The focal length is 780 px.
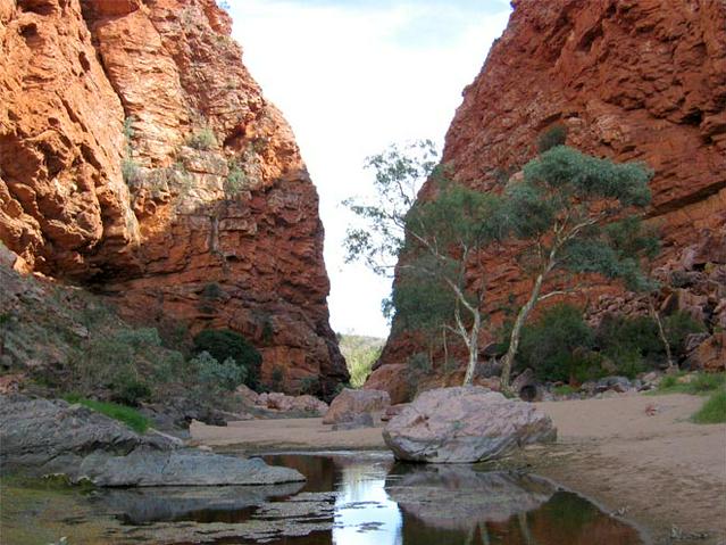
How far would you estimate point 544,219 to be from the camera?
26.6 meters

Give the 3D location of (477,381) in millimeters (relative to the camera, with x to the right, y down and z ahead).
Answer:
(4418, 4199, 30012)

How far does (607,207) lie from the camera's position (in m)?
26.3

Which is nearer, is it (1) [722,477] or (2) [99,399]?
(1) [722,477]

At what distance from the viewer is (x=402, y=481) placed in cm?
1024

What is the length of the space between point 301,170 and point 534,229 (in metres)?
39.6

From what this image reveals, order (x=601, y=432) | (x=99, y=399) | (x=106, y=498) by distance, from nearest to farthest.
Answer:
(x=106, y=498), (x=601, y=432), (x=99, y=399)

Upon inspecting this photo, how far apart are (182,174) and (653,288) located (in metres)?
37.2

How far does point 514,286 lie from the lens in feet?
141

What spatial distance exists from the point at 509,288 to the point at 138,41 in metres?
31.8

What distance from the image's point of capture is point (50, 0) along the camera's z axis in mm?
44420

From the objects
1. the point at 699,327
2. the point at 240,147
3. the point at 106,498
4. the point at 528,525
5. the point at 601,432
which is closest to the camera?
the point at 528,525

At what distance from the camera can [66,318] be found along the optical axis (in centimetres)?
2473

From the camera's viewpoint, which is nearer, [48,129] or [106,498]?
[106,498]

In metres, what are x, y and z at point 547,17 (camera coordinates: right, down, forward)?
(11.68, -16.15, 49.46)

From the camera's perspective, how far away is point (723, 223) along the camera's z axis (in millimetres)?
34894

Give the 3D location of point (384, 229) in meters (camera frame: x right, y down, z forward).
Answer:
(0.83, -1.67, 30.08)

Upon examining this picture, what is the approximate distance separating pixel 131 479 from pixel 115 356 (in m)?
12.2

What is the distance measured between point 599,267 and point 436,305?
9.86 m

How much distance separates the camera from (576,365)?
28.0 metres

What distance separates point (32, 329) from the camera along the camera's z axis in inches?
801

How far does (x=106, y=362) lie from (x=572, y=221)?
52.5ft

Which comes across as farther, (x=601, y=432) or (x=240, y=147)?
(x=240, y=147)
